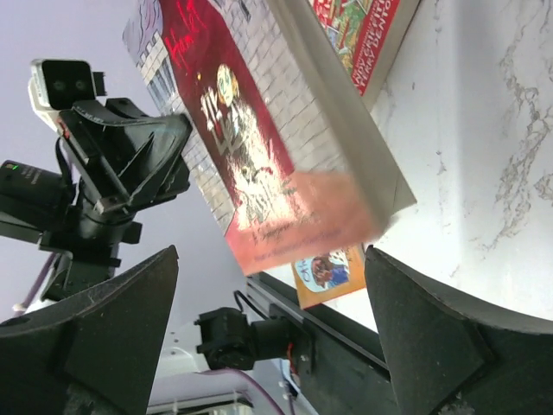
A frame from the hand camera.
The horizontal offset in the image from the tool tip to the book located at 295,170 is 1.3 centimeters to the right.
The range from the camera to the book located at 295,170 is 17.5 centimeters.
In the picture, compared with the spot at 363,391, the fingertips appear higher.
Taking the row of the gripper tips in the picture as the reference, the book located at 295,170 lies above it.
